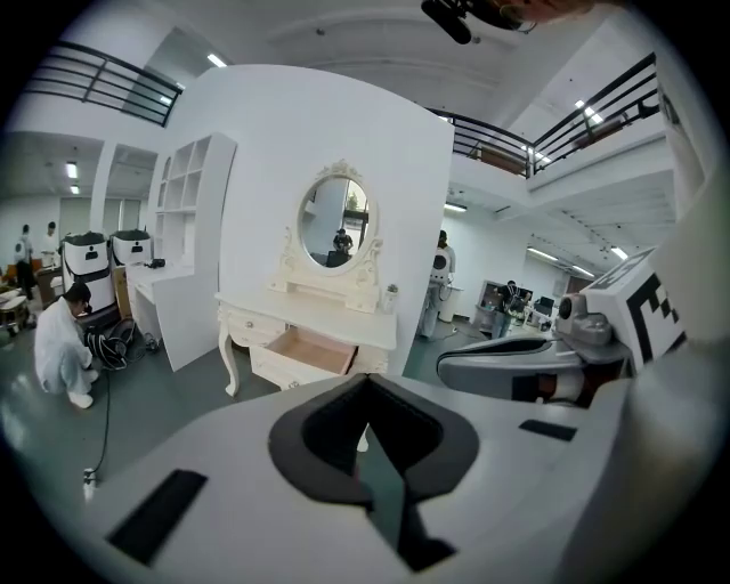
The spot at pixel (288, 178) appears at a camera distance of 0.971m.
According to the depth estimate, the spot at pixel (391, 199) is 0.916m from the camera.
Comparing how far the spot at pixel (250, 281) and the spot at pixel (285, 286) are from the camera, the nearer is the spot at pixel (285, 286).
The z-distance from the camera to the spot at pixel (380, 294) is 1.024m.
